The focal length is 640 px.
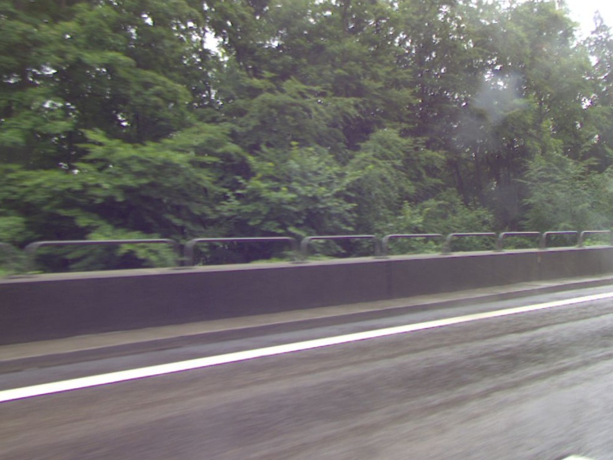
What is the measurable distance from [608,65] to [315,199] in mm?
37571

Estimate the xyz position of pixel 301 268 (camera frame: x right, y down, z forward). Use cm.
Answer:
(-9, 58, 999)

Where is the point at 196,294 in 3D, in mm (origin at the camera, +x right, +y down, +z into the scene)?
(-1504, 843, 8651)

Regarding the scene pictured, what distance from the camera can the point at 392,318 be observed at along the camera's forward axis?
993cm

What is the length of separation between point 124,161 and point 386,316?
738 cm

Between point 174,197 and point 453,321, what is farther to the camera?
point 174,197

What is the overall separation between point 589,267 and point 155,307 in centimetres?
1244

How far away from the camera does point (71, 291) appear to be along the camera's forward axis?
7425 millimetres

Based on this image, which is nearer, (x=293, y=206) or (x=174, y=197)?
(x=174, y=197)

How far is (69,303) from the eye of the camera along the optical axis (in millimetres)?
7441

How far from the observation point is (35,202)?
15.4 metres

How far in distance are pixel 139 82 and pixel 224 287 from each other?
12469 millimetres

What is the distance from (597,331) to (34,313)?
7328mm

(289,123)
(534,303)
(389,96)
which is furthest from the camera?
(389,96)

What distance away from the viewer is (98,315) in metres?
7.61

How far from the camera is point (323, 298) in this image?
33.8 feet

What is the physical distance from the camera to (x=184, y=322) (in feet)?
27.4

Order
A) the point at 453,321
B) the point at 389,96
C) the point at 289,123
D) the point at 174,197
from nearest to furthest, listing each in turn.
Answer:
the point at 453,321
the point at 174,197
the point at 289,123
the point at 389,96

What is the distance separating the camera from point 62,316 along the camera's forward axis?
24.2 ft

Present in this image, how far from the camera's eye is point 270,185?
17847 mm

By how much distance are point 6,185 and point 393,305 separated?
948cm

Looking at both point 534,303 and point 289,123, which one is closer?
point 534,303

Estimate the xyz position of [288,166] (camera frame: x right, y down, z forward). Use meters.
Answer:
(-0.54, -1.75, 18.22)
